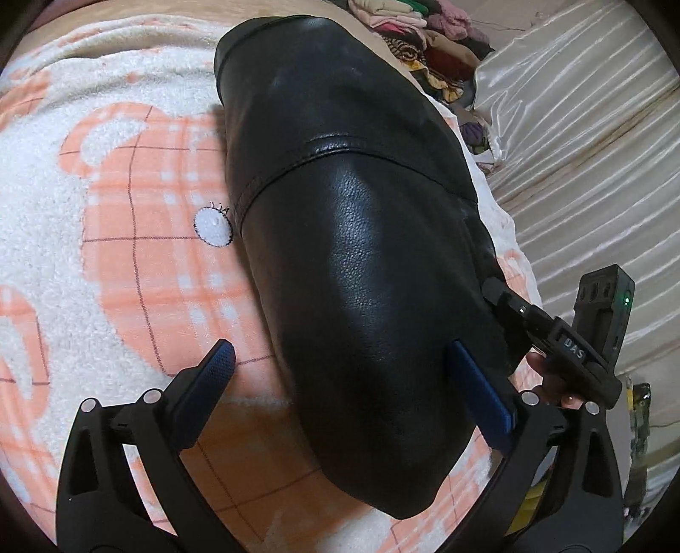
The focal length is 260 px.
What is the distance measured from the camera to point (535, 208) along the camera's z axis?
118.7cm

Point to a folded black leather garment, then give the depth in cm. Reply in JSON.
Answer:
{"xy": [352, 238], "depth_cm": 8.9}

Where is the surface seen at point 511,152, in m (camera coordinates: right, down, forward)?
(1.085, -0.739, 1.256)

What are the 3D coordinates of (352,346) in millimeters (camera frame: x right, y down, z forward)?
(4, 25, 85)

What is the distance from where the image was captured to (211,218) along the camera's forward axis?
143mm

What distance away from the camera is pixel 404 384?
8.6 centimetres

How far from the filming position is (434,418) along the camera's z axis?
89mm

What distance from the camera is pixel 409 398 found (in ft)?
0.282

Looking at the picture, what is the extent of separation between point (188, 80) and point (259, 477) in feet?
1.004

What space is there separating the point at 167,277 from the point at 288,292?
7.3 cm

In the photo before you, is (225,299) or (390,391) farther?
(225,299)

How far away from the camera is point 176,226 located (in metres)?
0.128

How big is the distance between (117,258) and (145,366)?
0.059 m

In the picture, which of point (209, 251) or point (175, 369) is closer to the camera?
point (175, 369)

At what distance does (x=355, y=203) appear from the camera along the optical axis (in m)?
0.092

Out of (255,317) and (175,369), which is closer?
(175,369)

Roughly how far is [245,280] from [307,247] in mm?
64

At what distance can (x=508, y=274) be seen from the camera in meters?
0.353
